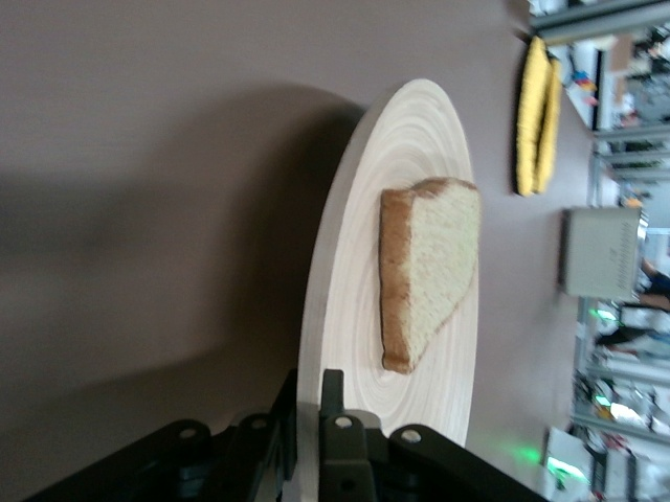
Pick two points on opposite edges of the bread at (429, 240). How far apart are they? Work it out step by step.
True size ≈ 10.3 cm
Edge pixels: (429, 178), (429, 342)
Apparent size = 342 − 178 = 164 px
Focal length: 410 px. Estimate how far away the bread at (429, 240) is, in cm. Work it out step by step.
Depth = focal length × true size ÷ apparent size = 410 × 10.3 ÷ 164 = 25.8 cm
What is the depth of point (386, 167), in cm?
22.0
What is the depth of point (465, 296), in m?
0.333
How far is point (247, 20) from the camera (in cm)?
18.7
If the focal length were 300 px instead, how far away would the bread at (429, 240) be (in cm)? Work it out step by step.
Depth = focal length × true size ÷ apparent size = 300 × 10.3 ÷ 164 = 18.8 cm
